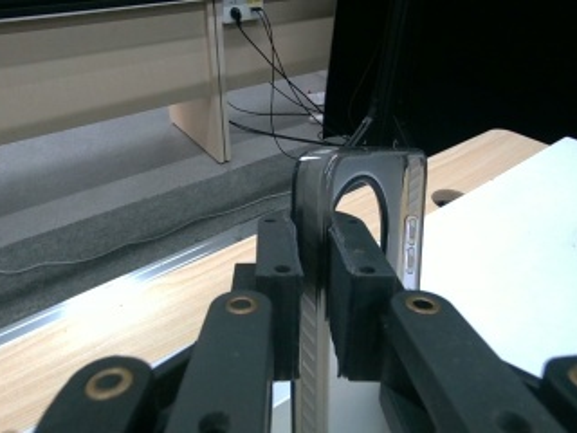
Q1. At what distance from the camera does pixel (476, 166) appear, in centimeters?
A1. About 55.6 cm

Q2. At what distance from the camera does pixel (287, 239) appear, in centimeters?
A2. About 9.7 cm

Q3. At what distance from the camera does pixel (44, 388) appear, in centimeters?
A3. About 28.2 cm

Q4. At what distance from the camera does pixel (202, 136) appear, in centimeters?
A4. About 187.1 cm

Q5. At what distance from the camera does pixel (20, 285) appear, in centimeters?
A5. About 123.6 cm

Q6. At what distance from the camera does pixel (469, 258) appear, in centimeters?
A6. About 37.7 cm

